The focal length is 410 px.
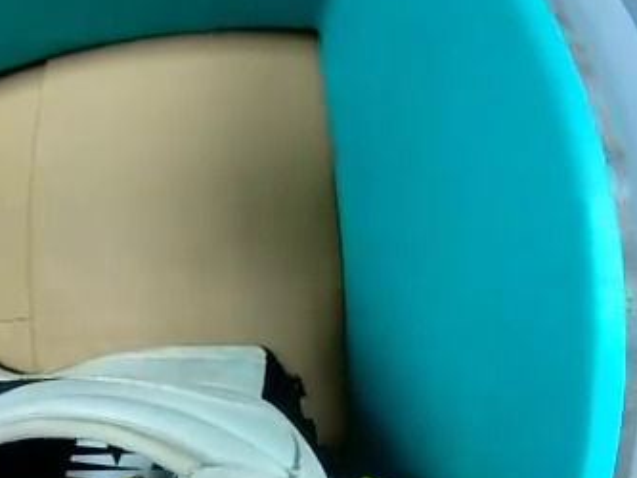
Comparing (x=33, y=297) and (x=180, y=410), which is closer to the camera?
(x=180, y=410)

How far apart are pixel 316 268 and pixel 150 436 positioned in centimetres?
11.3

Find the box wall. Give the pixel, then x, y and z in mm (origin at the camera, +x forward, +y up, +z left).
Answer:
(469, 243), at (85, 0, -33)

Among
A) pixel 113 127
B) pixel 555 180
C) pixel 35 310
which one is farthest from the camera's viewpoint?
pixel 113 127

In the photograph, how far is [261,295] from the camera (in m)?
0.169

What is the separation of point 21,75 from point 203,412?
0.209 metres

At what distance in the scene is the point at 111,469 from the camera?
0.110 metres

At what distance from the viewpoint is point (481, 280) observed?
8.1 centimetres

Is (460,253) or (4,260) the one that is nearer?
(460,253)

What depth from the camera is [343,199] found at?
0.176 m

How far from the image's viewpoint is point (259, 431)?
9.0 centimetres

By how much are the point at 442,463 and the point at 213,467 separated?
6.0cm

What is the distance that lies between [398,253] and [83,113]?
16.1 centimetres

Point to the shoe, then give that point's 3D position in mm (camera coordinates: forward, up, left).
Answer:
(31,434), at (68, -43, 67)

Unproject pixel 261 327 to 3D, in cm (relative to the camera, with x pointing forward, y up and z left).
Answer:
(16.6, -3.7, 2.4)

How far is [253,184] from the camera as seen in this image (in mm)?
178

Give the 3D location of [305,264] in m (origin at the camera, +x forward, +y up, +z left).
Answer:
(0.176, -0.011, 0.006)

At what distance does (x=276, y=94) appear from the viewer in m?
0.190

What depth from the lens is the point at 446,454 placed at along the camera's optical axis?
0.289 feet
